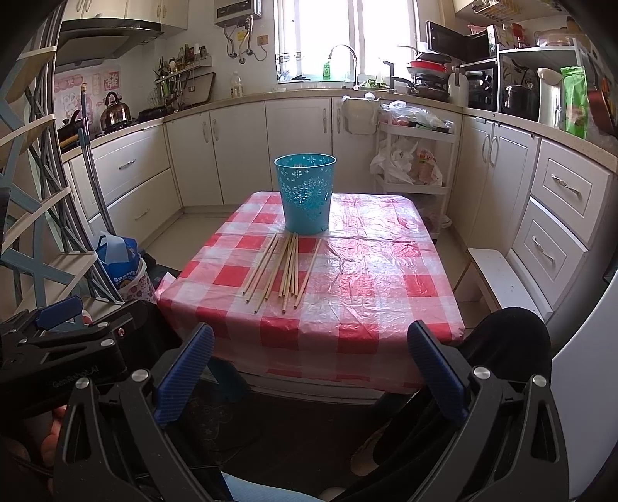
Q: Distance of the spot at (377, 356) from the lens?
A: approximately 308 mm
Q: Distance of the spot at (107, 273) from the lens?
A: approximately 578 mm
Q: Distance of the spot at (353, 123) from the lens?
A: approximately 1014 mm
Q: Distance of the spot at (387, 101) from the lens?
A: approximately 956 mm
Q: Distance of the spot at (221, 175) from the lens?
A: approximately 1406 mm
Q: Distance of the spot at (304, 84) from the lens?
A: approximately 1432 mm
